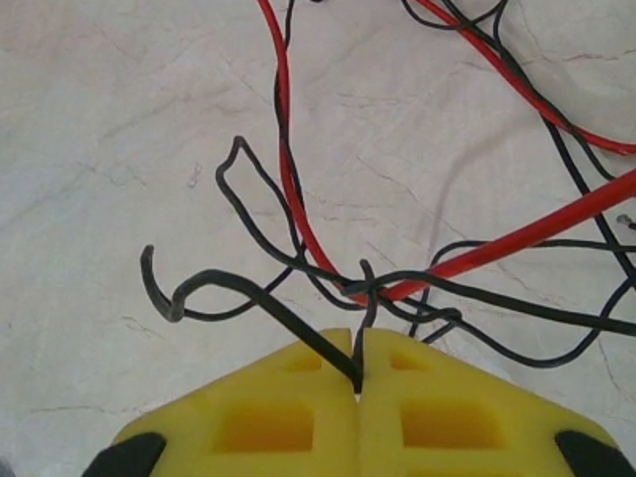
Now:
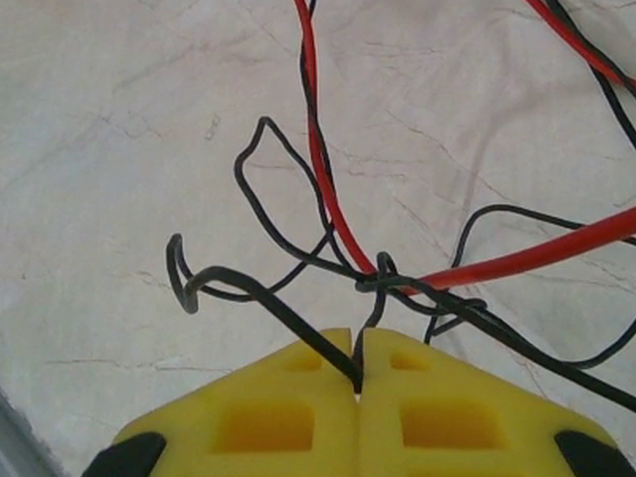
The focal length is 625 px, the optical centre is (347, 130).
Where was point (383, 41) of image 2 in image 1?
[353, 93]
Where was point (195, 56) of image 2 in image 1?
[178, 107]
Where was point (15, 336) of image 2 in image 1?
[0, 385]
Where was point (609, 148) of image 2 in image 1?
[560, 190]
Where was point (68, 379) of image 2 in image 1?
[53, 426]
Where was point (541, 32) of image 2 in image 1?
[497, 84]
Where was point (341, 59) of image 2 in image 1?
[315, 109]
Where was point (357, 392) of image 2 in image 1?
on the gripper
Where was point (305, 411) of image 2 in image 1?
on the gripper
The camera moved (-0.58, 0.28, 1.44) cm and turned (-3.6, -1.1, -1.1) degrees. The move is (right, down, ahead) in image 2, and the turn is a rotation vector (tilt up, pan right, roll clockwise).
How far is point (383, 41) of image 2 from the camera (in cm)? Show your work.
In image 1: (353, 93)
Lens distortion: small
Without the rotation = (353, 93) rotated by (3.6, 1.1, 1.1) degrees = (366, 54)
Shift in x = 366 - 383 = -17 px
Pixels from centre = 366 - 347 = 19 px
Depth = (focal length * move right - pixels from centre * move ahead) / shift = (625 * (-0.58) - 19 * 1.44) / (-17) = (-362.5 - 27.36) / (-17) = -389.86 / (-17) = 22.9 cm
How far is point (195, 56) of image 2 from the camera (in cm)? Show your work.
In image 1: (178, 107)
Lens distortion: small
Without the rotation = (178, 107) rotated by (3.6, 1.1, 1.1) degrees = (191, 65)
Shift in y = 65 - 56 = 9 px, too small to triangulate
Estimated depth ≈ 30.8 cm
